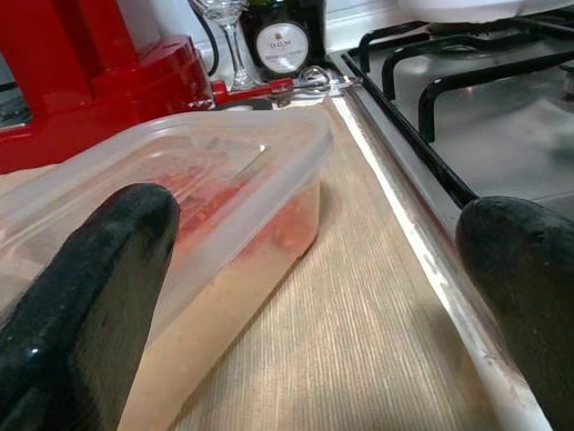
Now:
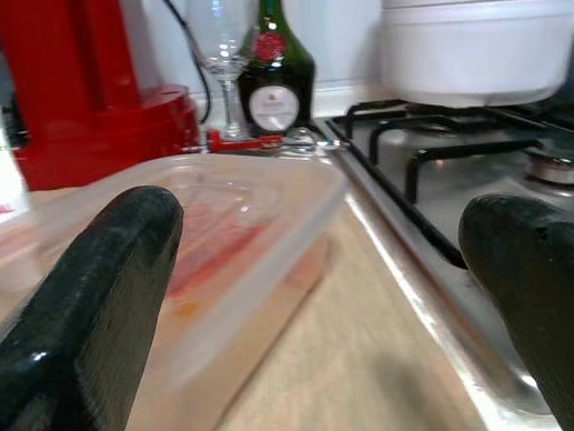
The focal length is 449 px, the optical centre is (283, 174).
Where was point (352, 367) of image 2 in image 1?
[346, 342]
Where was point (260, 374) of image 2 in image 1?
[247, 355]
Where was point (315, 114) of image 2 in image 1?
[331, 49]
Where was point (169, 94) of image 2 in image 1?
[170, 47]
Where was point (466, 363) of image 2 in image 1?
[478, 331]
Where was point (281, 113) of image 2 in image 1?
[290, 53]
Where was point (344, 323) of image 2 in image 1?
[343, 290]
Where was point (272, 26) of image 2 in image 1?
out of view
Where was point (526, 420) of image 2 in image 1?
hidden
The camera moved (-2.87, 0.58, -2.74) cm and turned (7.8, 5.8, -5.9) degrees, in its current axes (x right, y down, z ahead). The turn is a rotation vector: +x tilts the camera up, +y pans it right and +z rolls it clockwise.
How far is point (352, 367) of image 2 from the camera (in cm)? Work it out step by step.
Match in image 1: (346, 342)
Lens distortion: small
Without the rotation = (346, 342) rotated by (-7.8, -5.8, 5.9) degrees = (281, 418)
Shift in x = 281 − 352 = -71 px
Pixels from centre = 281 − 283 = -2 px
Depth = (focal length × move right − pixels from centre × move ahead) / shift = (449 × (-2.87) − (-2) × (-2.74)) / (-71) = (-1288.63 − 5.48) / (-71) = -1294.11 / (-71) = 18.2 cm
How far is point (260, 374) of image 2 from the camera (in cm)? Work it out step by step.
Match in image 1: (247, 355)
Lens distortion: small
Without the rotation = (247, 355) rotated by (-7.8, -5.8, 5.9) degrees = (173, 427)
Shift in x = 173 − 260 = -87 px
Pixels from centre = 173 − 283 = -110 px
Depth = (focal length × move right − pixels from centre × move ahead) / shift = (449 × (-2.87) − (-110) × (-2.74)) / (-87) = (-1288.63 − 301.4) / (-87) = -1590.03 / (-87) = 18.3 cm
